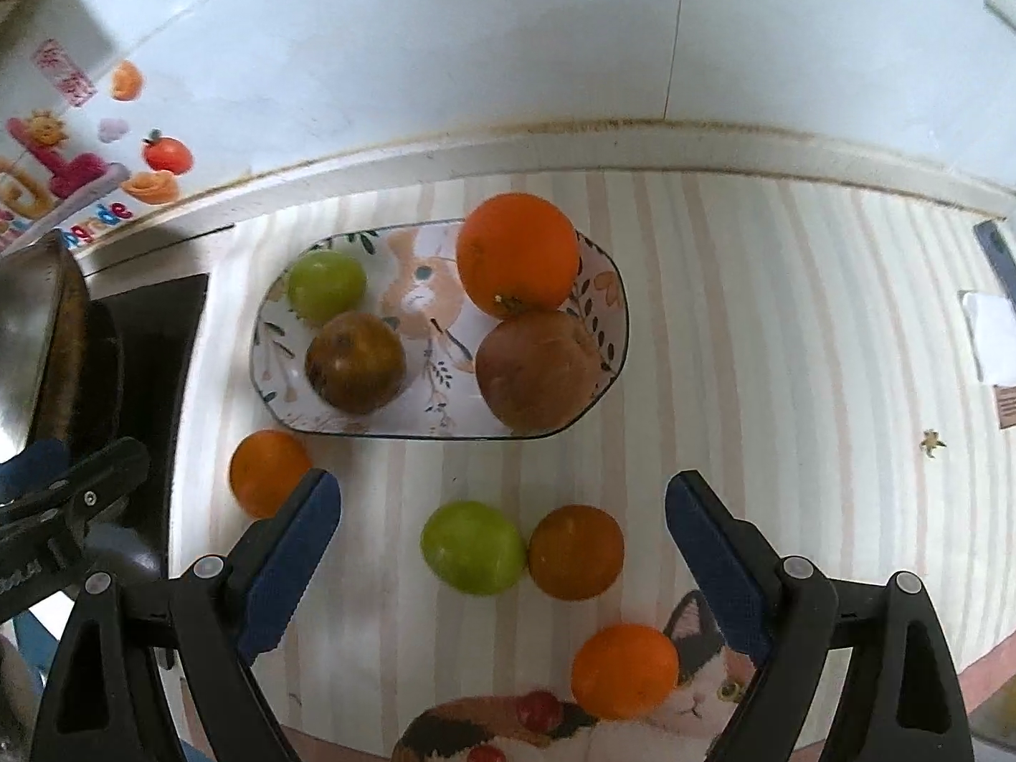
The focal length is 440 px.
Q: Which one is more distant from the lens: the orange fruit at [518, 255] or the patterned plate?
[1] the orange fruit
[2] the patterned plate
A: [2]
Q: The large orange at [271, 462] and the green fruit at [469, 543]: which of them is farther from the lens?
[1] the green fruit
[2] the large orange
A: [2]
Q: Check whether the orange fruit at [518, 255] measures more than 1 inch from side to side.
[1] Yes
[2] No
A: [1]
